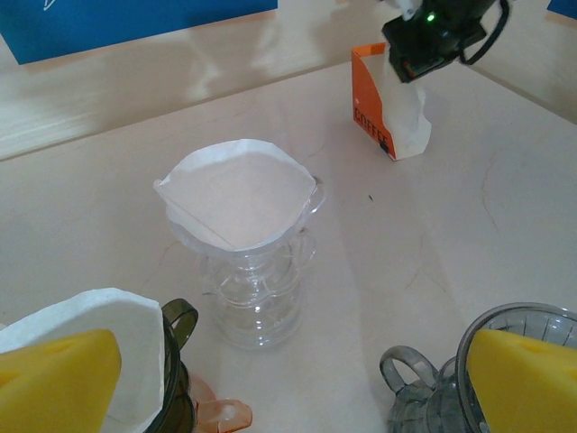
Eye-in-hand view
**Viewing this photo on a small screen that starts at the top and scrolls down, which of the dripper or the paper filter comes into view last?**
the dripper

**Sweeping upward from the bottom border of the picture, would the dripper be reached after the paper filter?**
no

